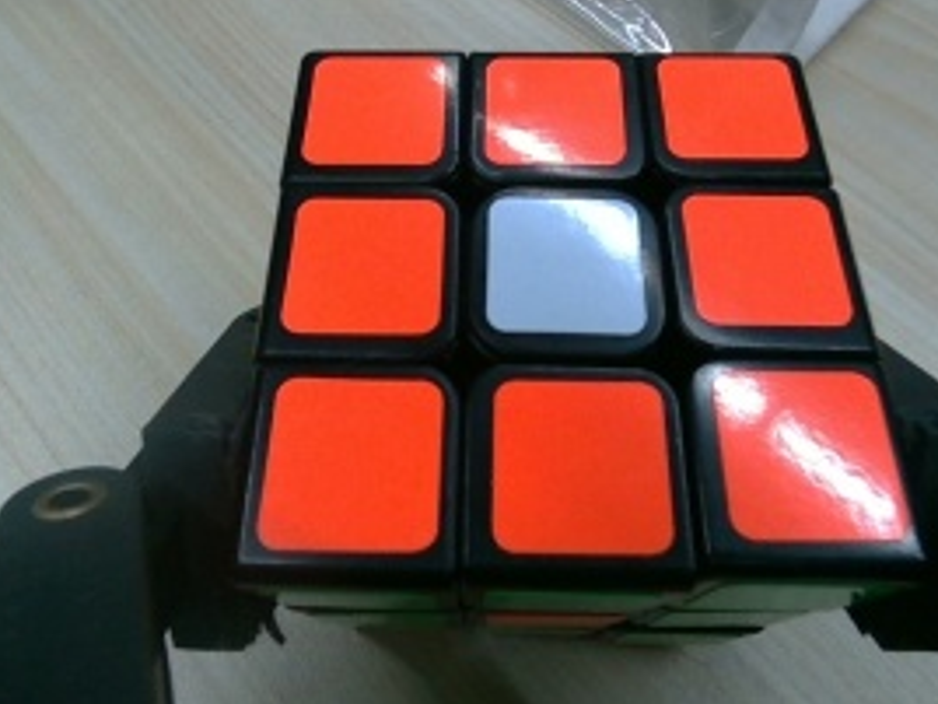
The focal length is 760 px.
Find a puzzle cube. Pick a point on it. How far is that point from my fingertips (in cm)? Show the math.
Where the fingertips would meet: at (531, 341), depth ≈ 11.2 cm
Puzzle cube: at (568, 306), depth ≈ 6.8 cm
Forward = object depth - fingertip depth = 6.8 - 11.2 = -4.4 cm
Right of the fingertips ≈ 0.0 cm
Down from the fingertips ≈ -0.6 cm
Total distance = √(forward² + right² + down²) = √((-4.4)² + 0.0² + (-0.6)²) = 4.4 cm
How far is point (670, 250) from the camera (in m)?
0.072
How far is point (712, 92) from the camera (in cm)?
8.0
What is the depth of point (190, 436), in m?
0.067
